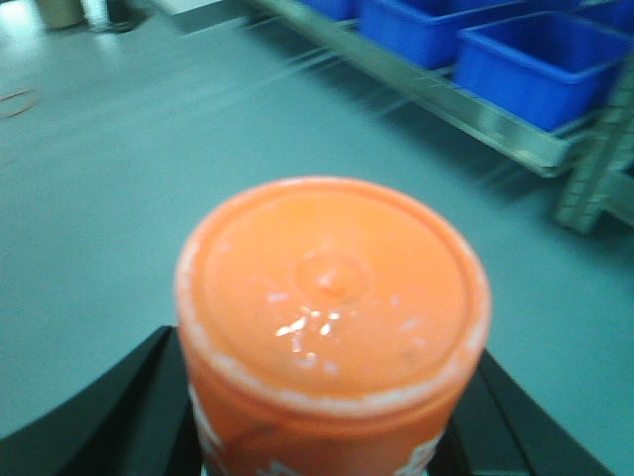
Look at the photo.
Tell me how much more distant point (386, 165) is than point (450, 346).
1656 mm
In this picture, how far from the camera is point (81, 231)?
1532 mm
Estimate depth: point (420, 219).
96 mm
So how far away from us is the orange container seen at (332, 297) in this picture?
83 mm
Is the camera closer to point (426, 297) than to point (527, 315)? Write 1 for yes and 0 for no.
1
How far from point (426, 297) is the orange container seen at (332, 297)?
16 mm
